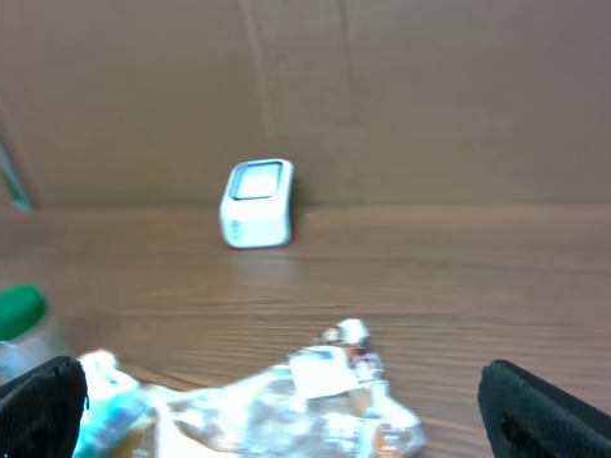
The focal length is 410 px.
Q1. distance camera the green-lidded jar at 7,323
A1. ~34.9 cm

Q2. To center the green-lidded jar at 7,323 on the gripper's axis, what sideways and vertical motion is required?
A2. left by 23.9 cm, down by 14.9 cm

